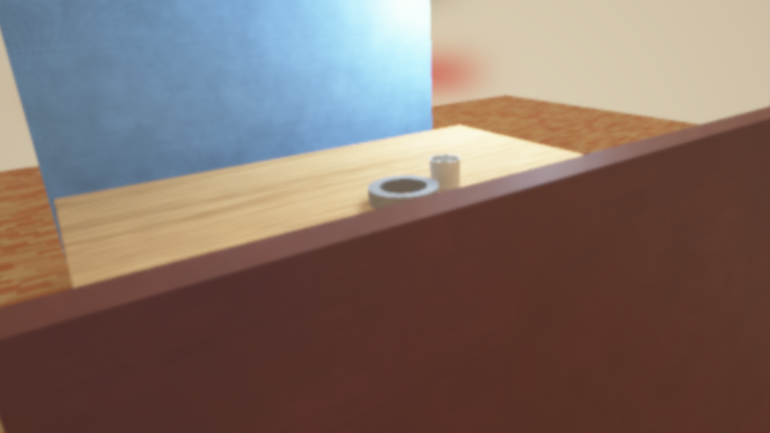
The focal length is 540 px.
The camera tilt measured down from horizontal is 21 deg.
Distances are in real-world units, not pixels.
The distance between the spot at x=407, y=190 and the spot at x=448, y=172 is 0.07 m.
